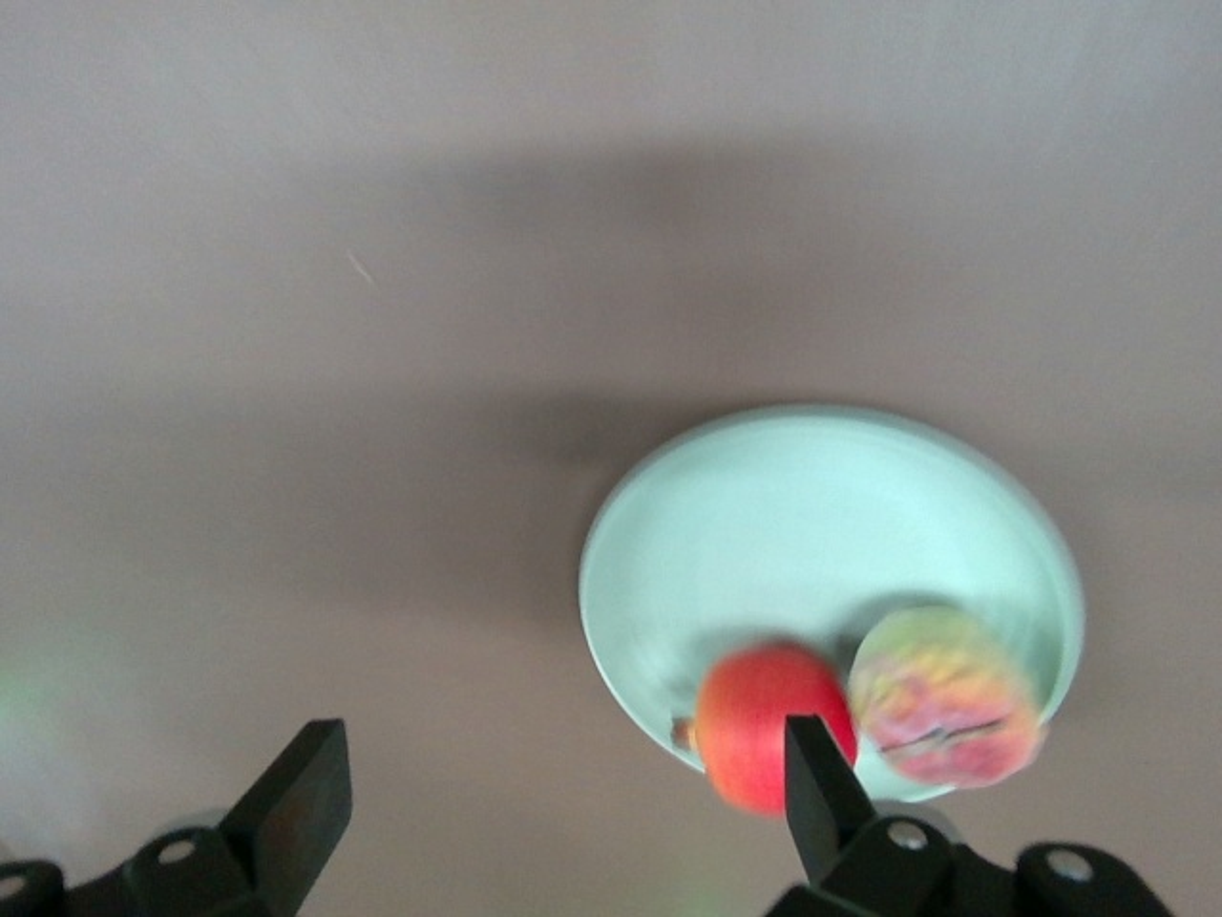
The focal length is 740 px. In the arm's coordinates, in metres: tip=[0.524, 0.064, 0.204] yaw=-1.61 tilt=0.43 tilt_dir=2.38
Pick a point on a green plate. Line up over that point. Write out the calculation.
Green plate: pixel (795, 524)
Where the gripper would land: (717, 408)
Offset right in the picture ≈ 0.040 m
Offset up in the picture ≈ -0.053 m
Picture right, in the arm's axes = (cos(yaw), sin(yaw)) = (cos(-1.61), sin(-1.61)) = (-0.039, -0.999)
Picture up, in the arm's axes = (-sin(yaw), cos(yaw)) = (0.999, -0.039)
Move = offset right · picture right + offset up · picture up = 0.040 · (-0.039, -0.999) + (-0.053) · (0.999, -0.039) = (-0.055, -0.038) m
New position = tip + move = (0.524, 0.064) + (-0.055, -0.038) = (0.469, 0.026) m
Distance to move = √((-0.055)² + (-0.038)²) = 0.067 m
Lined up already (within 0.02 m)? 0.067 ≥ 0.02, so no
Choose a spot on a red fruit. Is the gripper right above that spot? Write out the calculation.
Red fruit: pixel (757, 686)
Where the gripper would land: (717, 408)
Offset right in the picture ≈ 0.032 m
Offset up in the picture ≈ -0.126 m
Picture right, in the arm's axes = (cos(yaw), sin(yaw)) = (cos(-1.61), sin(-1.61)) = (-0.039, -0.999)
Picture up, in the arm's axes = (-sin(yaw), cos(yaw)) = (0.999, -0.039)
Move = offset right · picture right + offset up · picture up = 0.032 · (-0.039, -0.999) + (-0.126) · (0.999, -0.039) = (-0.127, -0.027) m
New position = tip + move = (0.524, 0.064) + (-0.127, -0.027) = (0.397, 0.037) m
Distance to move = √((-0.127)² + (-0.027)²) = 0.130 m
Lined up (within 0.02 m)? 0.130 ≥ 0.02, so no
